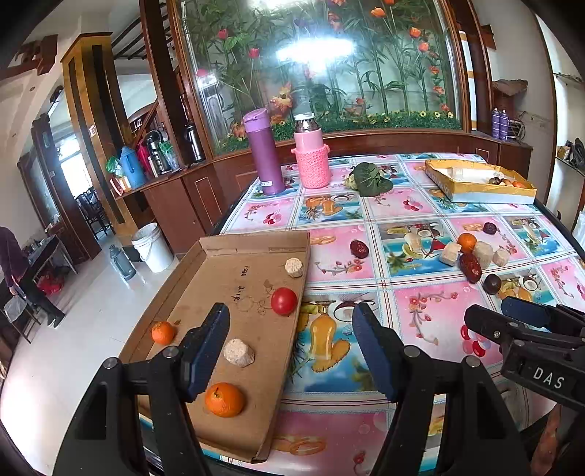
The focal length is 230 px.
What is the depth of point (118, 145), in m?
1.452
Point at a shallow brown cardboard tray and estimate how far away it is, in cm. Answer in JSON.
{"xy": [234, 270], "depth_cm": 34.8}
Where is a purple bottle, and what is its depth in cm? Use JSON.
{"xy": [256, 121], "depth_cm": 46.4}
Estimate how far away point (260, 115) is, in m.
0.460
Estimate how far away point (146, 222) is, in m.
1.842
